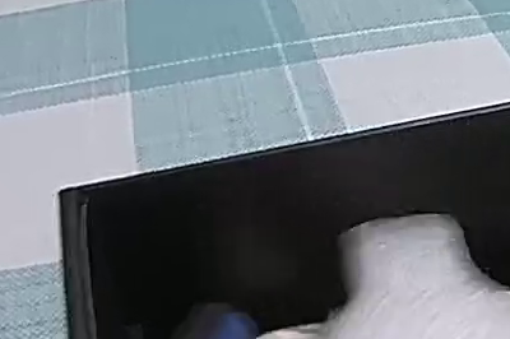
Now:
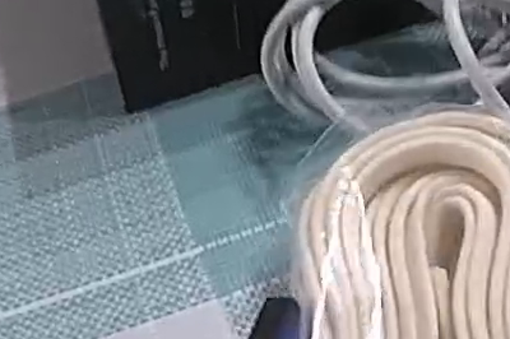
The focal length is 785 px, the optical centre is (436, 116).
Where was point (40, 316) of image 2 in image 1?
out of view
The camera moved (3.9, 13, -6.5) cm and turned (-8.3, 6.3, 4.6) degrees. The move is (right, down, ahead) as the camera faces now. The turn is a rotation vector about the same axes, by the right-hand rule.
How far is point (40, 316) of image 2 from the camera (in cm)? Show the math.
Same point in image 1: out of view, so can't triangulate
Depth ≈ 14.2 cm
